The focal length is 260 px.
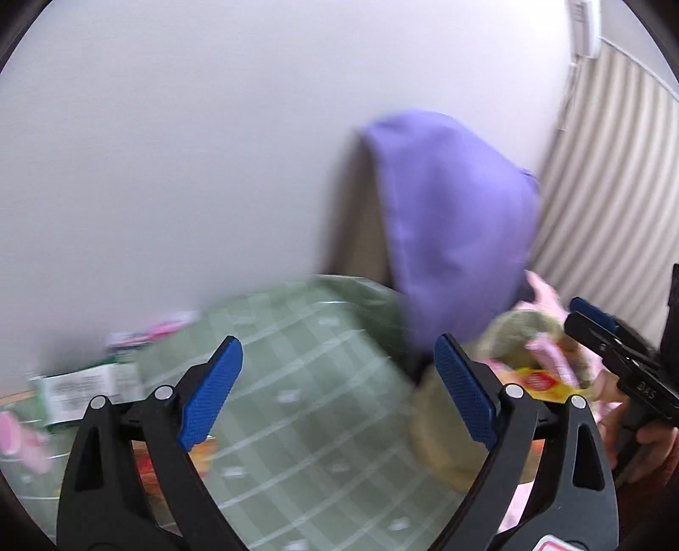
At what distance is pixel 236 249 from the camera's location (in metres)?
0.235

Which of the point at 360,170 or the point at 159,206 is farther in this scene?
the point at 360,170

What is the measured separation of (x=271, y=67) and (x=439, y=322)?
0.332m

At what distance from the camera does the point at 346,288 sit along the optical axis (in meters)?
0.316

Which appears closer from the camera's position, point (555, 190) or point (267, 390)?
point (267, 390)

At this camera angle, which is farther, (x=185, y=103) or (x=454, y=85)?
(x=454, y=85)

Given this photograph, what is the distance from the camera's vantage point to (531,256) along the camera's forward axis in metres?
1.564

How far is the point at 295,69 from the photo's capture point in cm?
15.5

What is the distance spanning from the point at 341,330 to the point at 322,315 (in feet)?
0.107

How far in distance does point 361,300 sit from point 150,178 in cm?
26.1

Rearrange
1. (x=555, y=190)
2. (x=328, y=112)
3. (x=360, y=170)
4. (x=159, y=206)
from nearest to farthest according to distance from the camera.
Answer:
(x=159, y=206), (x=328, y=112), (x=360, y=170), (x=555, y=190)

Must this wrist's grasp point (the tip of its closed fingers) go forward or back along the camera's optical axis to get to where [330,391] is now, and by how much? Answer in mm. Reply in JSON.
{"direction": "forward", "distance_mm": 121}

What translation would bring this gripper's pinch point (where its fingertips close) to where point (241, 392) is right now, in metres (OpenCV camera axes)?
(-0.091, 0.080, 0.091)

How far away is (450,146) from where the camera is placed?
256mm

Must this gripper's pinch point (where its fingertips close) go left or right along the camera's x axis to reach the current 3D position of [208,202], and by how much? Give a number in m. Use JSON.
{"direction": "left", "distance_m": 0.102}

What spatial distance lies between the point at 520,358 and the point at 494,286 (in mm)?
160

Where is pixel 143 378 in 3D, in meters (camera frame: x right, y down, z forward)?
(-0.196, 0.107, 0.195)

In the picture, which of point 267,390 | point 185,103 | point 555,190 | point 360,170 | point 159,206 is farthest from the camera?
point 555,190

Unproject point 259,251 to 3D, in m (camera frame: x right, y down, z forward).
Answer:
(-0.078, -0.021, 0.255)

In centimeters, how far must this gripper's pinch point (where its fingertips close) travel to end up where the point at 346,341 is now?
18.6

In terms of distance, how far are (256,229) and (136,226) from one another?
11.3 centimetres

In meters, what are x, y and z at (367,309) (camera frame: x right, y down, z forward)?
(0.039, 0.046, 0.326)

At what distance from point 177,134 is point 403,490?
38.5cm

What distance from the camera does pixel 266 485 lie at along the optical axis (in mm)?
184

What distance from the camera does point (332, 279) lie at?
321 millimetres

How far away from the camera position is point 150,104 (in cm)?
10.8

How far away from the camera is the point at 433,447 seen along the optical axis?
8.83 inches
